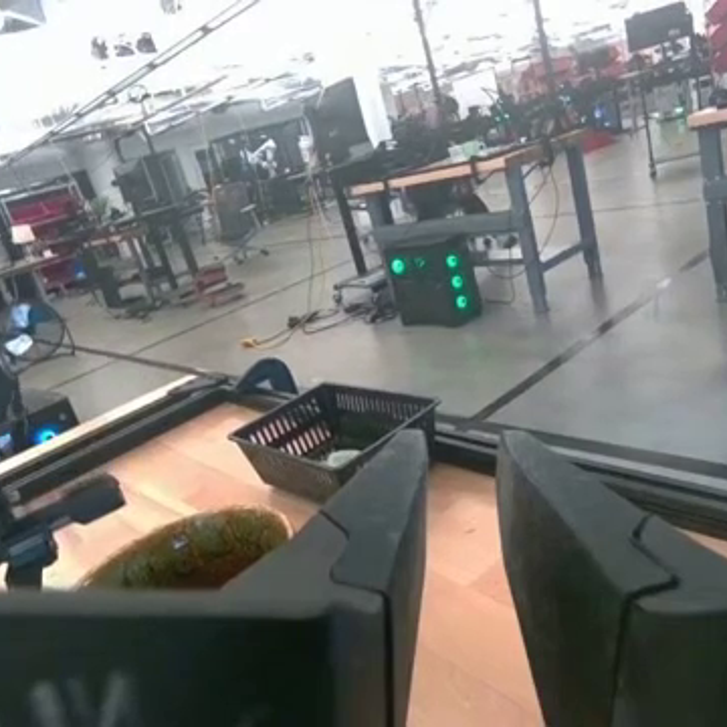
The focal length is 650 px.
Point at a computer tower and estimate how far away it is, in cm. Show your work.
Pixel: (427, 263)
Edge pixels: (428, 238), (438, 324)
Apparent size = √((438 − 428)² + (324 − 238)²) = 87 px
Real size ≈ 52.1 cm
Depth = focal length × real size ÷ apparent size = 650 × 52.1 ÷ 87 = 389.3 cm
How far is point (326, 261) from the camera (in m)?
5.005
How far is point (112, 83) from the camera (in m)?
4.615
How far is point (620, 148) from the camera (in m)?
4.051
